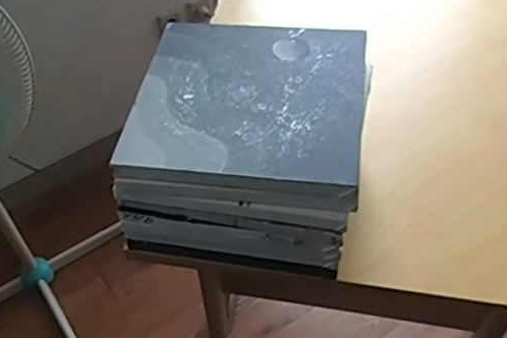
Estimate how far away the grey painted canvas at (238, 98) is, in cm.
78.2
